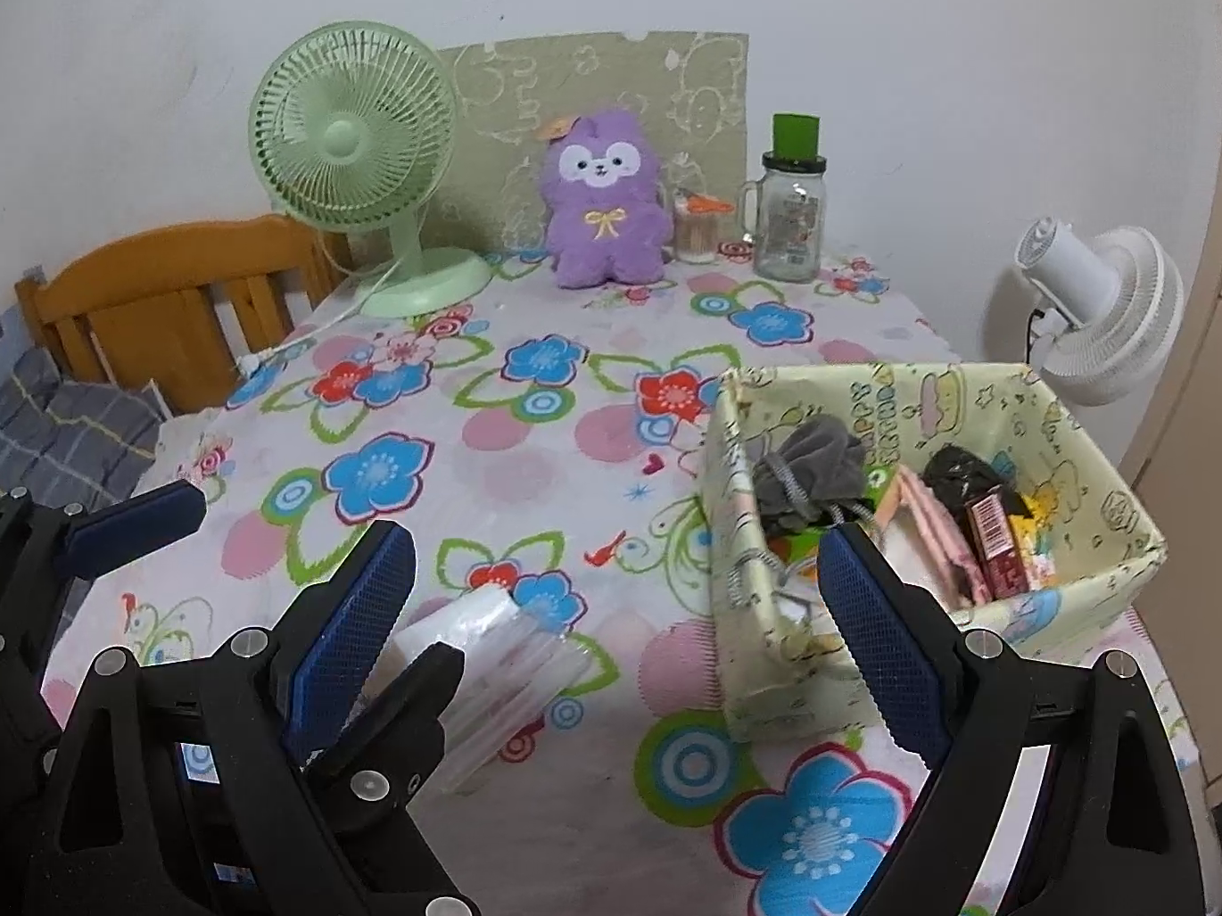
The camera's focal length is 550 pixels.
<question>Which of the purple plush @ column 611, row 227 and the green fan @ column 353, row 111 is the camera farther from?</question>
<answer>the purple plush</answer>
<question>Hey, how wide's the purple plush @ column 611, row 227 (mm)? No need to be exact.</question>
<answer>124 millimetres</answer>
